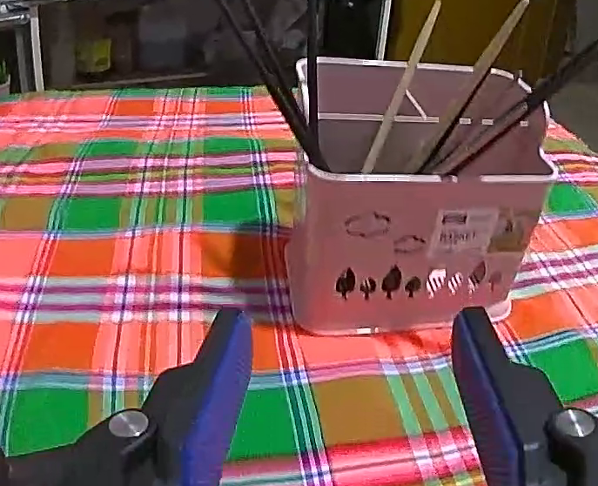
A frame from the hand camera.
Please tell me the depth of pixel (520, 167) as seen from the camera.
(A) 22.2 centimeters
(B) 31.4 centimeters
(B)
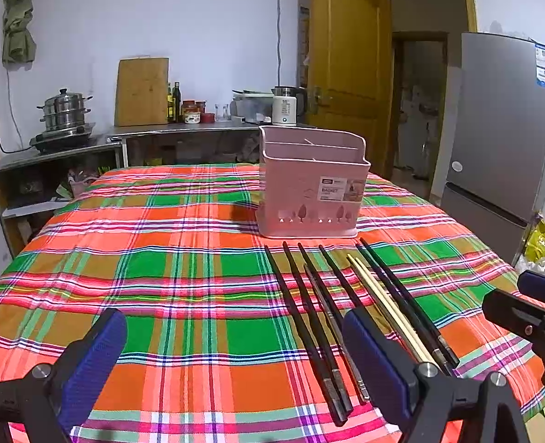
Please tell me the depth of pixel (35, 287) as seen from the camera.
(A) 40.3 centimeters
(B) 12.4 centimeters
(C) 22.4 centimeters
(C)
